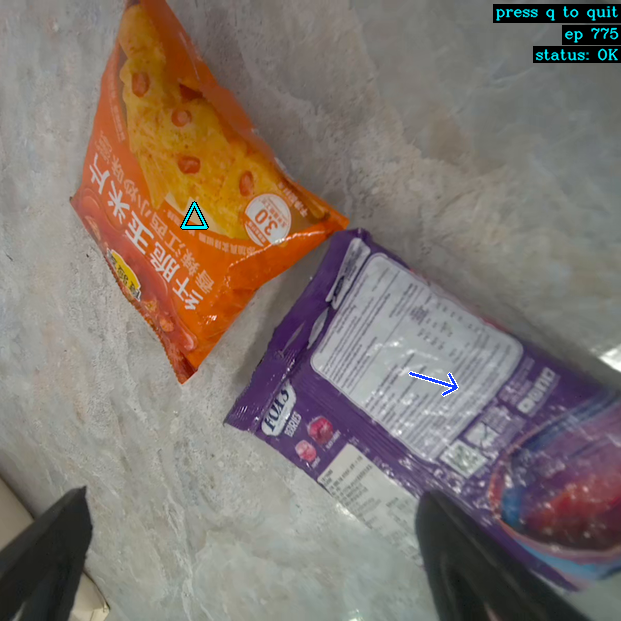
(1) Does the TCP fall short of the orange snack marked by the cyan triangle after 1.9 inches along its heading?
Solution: yep
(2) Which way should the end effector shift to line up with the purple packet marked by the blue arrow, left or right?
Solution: right
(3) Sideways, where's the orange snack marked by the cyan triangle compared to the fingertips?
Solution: From here, 1 inch to the left.
